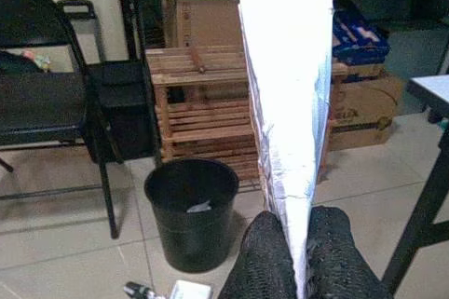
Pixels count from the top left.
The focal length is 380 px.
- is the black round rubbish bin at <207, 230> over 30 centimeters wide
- no
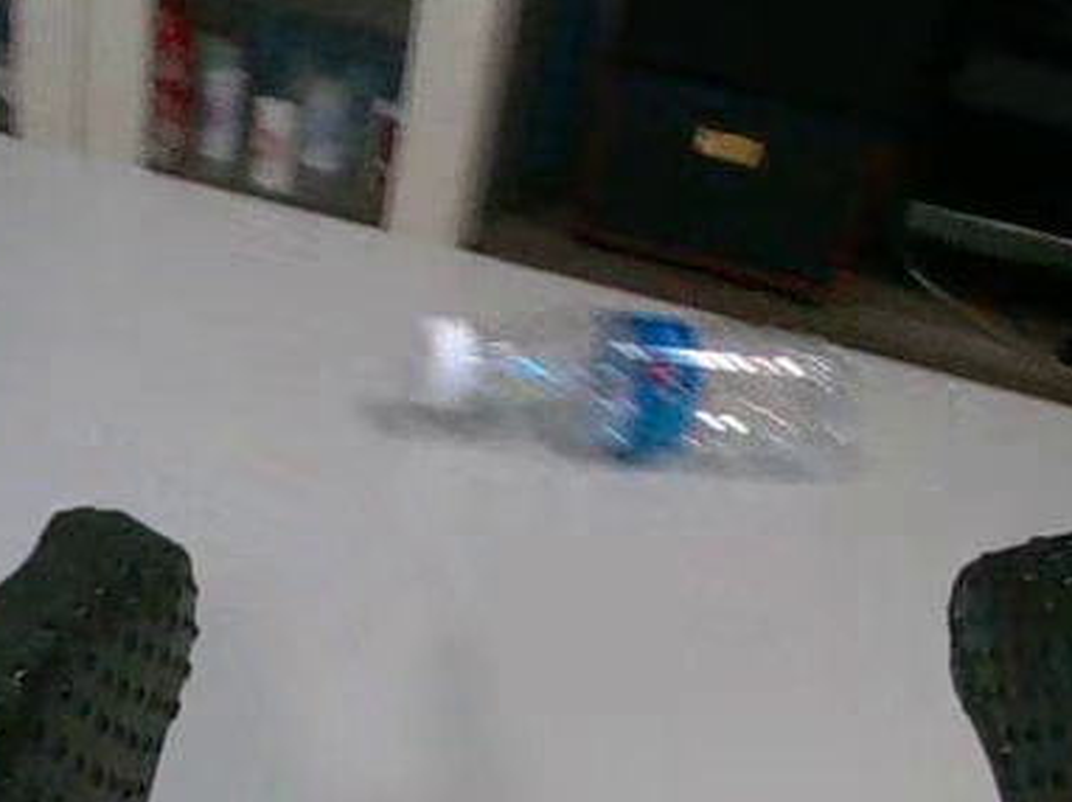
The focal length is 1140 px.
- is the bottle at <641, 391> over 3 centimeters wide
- yes
